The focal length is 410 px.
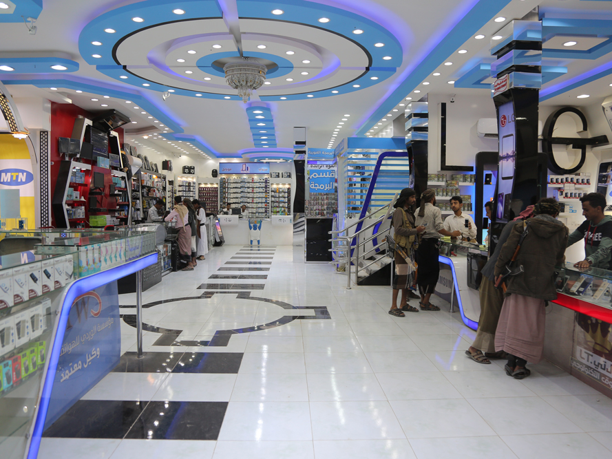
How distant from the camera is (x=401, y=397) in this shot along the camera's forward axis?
2.96m

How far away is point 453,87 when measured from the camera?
7435 mm

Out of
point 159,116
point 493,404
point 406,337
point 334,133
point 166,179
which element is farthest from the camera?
point 166,179

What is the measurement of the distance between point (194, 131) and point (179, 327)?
30.1 feet

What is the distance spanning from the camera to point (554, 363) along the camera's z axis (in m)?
3.64

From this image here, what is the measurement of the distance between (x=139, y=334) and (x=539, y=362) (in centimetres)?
350

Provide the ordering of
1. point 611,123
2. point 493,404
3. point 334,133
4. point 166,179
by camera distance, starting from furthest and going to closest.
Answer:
point 166,179 → point 334,133 → point 611,123 → point 493,404

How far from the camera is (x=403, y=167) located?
9111 mm

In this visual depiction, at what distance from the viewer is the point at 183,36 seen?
515 centimetres

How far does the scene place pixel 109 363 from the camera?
10.8 feet

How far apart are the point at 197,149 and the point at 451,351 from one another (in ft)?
46.8

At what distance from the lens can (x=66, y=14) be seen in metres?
4.82

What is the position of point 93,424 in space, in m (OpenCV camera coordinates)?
(-1.33, 1.22, 2.52)

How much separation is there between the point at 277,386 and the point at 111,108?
8.58 m

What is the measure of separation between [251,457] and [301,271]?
6.50m

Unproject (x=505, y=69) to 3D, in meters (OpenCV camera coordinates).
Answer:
(2.13, -1.70, 4.37)

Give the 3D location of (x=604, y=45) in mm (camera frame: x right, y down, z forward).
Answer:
(3884, -2391, 5350)

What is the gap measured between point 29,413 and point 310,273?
6.72 meters

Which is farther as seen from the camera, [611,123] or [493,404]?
[611,123]

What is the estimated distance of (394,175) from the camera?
359 inches

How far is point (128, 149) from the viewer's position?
1161 cm

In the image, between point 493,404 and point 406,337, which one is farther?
point 406,337

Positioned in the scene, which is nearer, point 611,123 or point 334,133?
point 611,123
